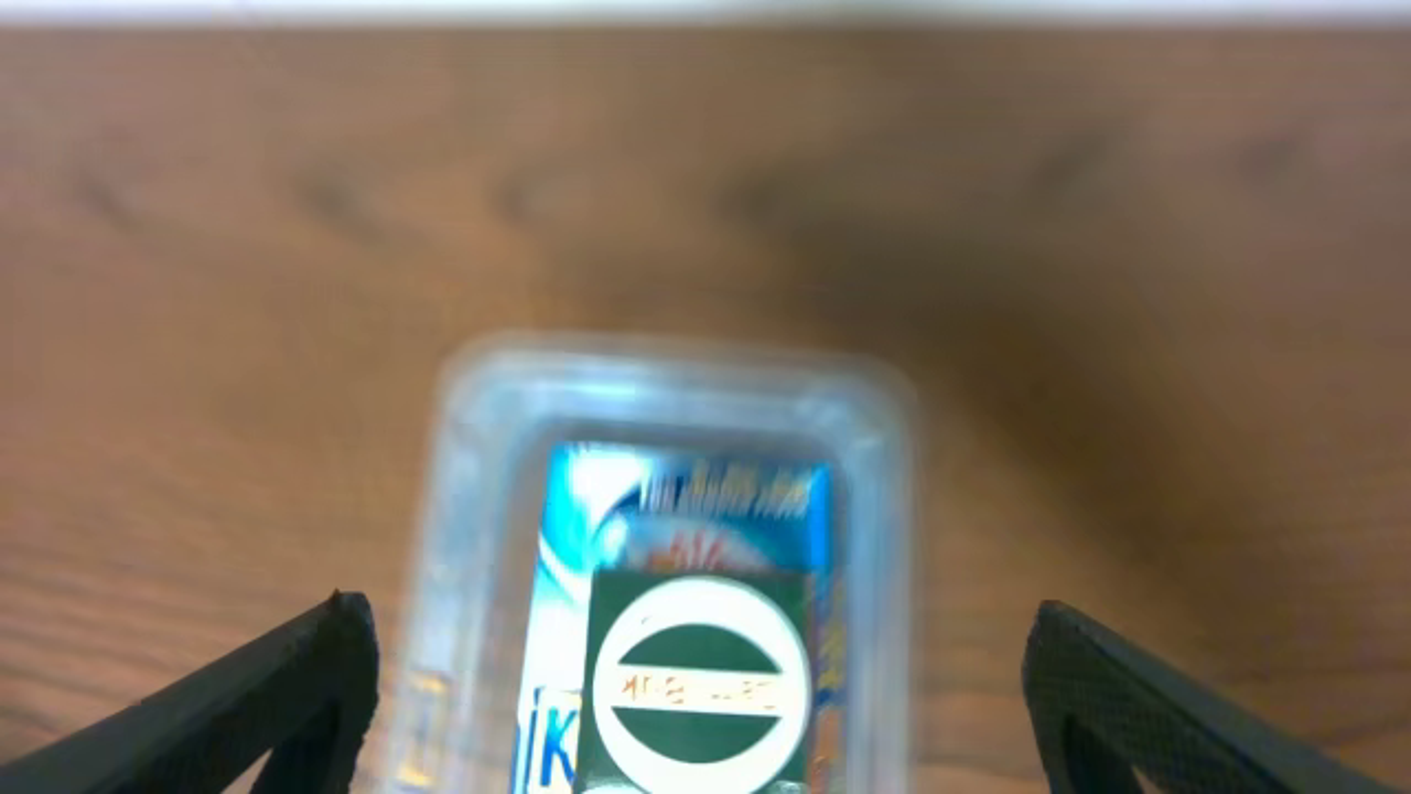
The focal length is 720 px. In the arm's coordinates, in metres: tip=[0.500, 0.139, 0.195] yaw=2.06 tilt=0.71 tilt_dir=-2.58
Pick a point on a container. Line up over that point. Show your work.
Container: at (673, 475)
Spot straight below the gripper: (724, 626)
Offset right in the picture ≈ -0.020 m
Offset up in the picture ≈ 0.052 m
Picture right, in the arm's axes = (cos(yaw), sin(yaw)) = (cos(2.06), sin(2.06)) = (-0.470, 0.883)
Picture up, in the arm's axes = (-sin(yaw), cos(yaw)) = (-0.883, -0.470)
Move = offset right × picture right + offset up × picture up = -0.020 × (-0.470, 0.883) + 0.052 × (-0.883, -0.470) = (-0.037, -0.042) m
Target = tip + move = (0.500, 0.139) + (-0.037, -0.042) = (0.463, 0.097) m
Length of the move = √((-0.037)² + (-0.042)²) = 0.056 m
Lined up before the move (within 0.02 m)? 0.056 ≥ 0.02, so no
